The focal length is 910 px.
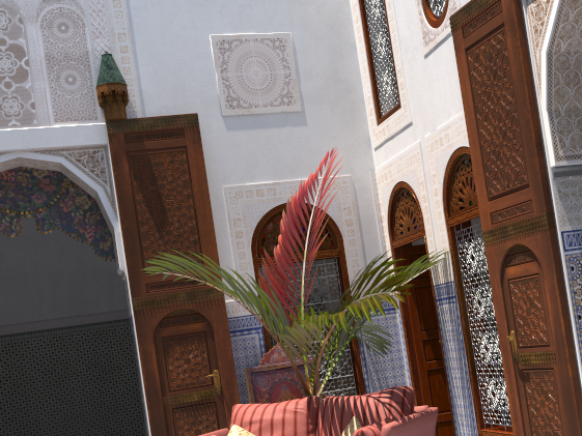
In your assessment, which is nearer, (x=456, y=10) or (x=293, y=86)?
(x=456, y=10)

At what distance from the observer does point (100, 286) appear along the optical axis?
8.55 metres

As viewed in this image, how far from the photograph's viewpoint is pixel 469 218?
16.5ft

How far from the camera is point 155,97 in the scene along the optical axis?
612 cm

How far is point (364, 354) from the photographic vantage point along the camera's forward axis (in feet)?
20.2

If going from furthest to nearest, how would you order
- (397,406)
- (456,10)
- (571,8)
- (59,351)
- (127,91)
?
(59,351) → (127,91) → (456,10) → (397,406) → (571,8)

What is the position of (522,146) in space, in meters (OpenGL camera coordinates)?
(1.09, 0.34, -4.25)

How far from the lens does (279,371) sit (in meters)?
5.91

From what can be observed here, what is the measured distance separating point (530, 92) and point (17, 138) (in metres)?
3.24

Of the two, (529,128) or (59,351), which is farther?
(59,351)

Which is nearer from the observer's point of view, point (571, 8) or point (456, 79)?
point (571, 8)

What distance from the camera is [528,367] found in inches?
171

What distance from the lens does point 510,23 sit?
4266mm

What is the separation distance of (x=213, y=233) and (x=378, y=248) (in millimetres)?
1173

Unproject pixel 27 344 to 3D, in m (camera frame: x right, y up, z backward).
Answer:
(-2.35, -1.14, -8.31)

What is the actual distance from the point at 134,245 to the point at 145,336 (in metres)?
0.57

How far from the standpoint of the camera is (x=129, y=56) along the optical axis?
612cm

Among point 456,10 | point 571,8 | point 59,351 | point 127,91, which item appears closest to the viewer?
point 571,8

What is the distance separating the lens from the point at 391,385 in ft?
20.2

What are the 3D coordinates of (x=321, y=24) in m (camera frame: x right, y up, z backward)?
(0.22, 1.34, -6.48)

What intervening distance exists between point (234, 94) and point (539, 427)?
3114 mm

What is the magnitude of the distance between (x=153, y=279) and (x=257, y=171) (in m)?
1.02

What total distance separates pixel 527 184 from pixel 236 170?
7.98ft
